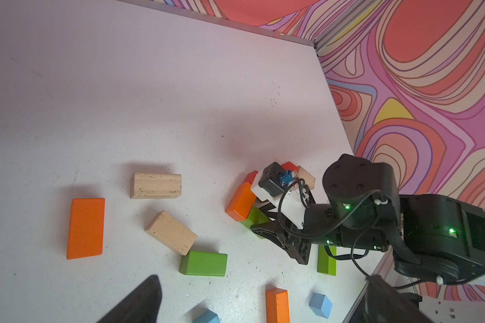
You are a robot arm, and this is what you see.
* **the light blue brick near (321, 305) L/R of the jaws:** Right
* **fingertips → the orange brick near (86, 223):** 23.2cm
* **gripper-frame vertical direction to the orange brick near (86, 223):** Down
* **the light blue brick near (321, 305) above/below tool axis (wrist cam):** 32.3cm down
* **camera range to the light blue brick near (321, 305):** 41.0cm
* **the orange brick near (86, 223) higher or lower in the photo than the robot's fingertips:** Higher
